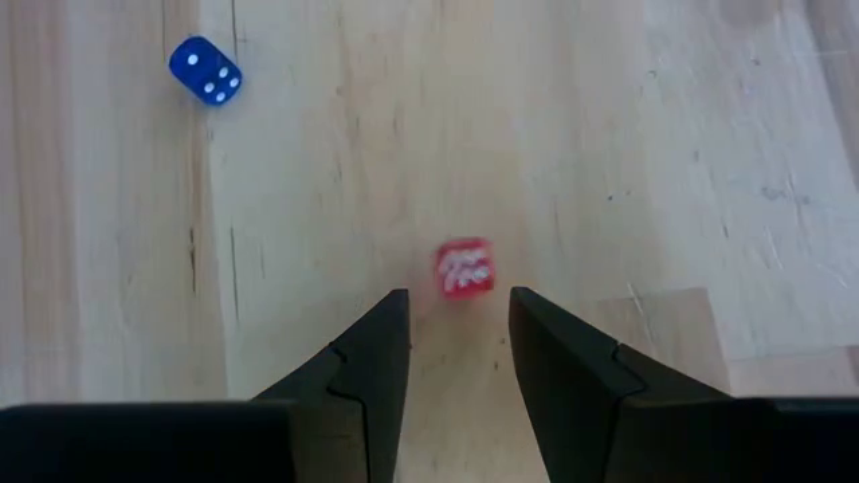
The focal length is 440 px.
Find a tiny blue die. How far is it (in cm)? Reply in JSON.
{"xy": [206, 70], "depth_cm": 12.2}
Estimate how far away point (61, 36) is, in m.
0.142
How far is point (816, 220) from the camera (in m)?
0.118
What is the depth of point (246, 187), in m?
0.132
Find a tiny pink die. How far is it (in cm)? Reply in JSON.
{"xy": [462, 269], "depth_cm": 12.3}
